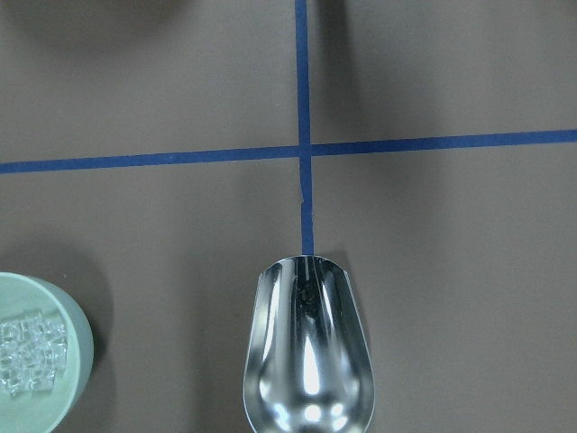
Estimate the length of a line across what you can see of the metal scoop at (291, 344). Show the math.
Real size ≈ 9.3 cm
Endpoints: (249, 344), (366, 344)
Size in pixels = 366 - 249 = 117 px
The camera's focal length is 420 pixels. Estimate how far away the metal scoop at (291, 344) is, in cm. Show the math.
Depth = focal length · real size / size in pixels = 420 · 9.3 / 117 = 33.4 cm
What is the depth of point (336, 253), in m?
0.353
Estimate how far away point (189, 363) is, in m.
0.361
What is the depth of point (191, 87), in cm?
37.3
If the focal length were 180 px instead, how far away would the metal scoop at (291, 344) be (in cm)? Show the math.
Depth = focal length · real size / size in pixels = 180 · 9.3 / 117 = 14.3 cm
